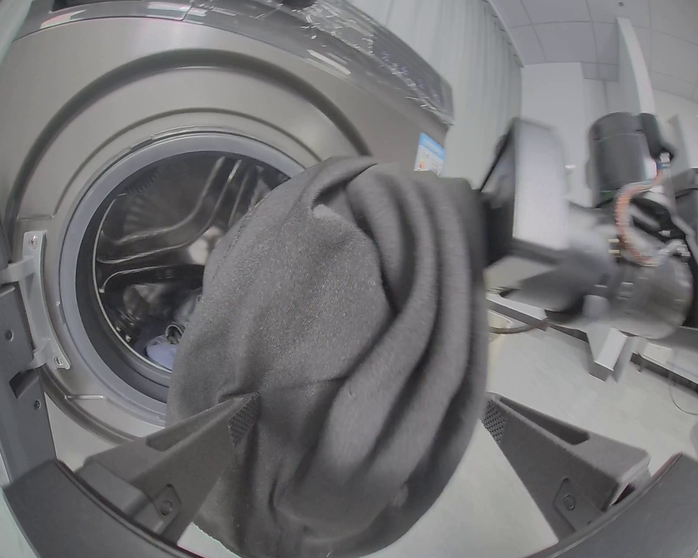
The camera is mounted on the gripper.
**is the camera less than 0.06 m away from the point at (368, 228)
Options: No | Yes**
No

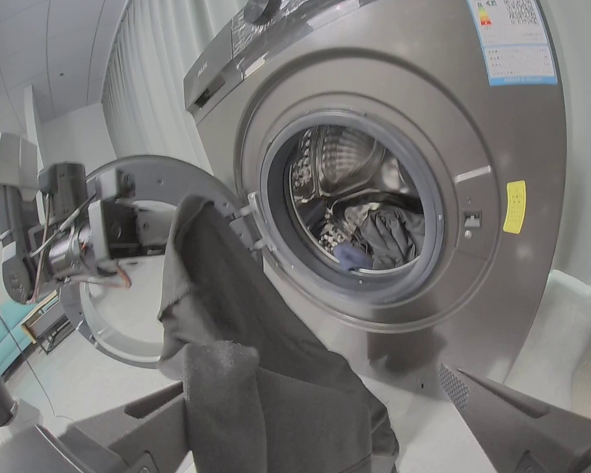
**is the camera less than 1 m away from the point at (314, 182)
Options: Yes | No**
Yes

